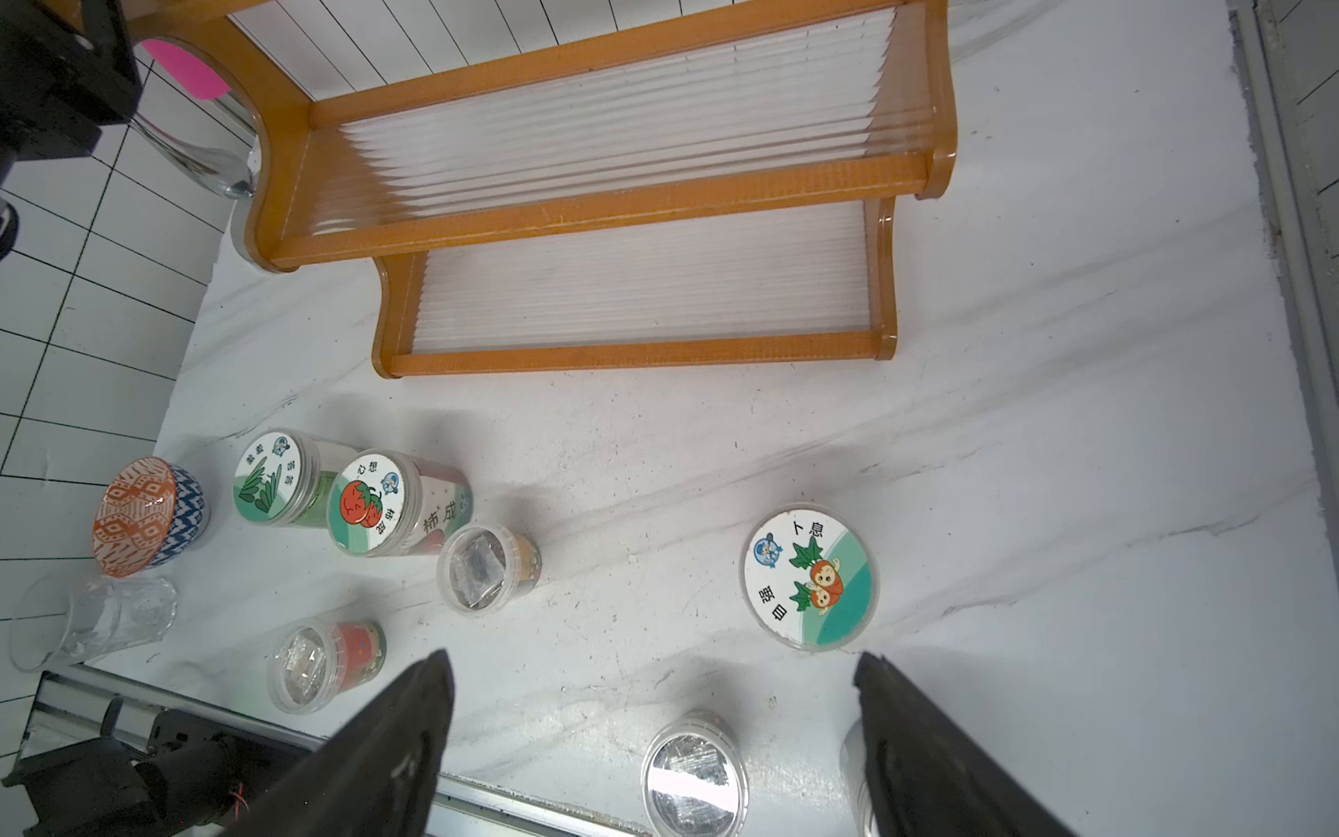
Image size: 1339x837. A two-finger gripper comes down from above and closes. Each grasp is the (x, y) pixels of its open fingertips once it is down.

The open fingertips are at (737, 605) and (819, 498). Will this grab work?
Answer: Yes

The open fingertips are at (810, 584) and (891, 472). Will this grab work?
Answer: No

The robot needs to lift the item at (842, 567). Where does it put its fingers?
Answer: [[739, 598], [844, 514]]

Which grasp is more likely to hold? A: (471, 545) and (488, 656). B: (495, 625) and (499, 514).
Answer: B

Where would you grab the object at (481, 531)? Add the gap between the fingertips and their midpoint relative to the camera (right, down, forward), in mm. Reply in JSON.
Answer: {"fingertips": [[494, 626], [497, 513]], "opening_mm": 88, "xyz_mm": [-132, 120, 403]}

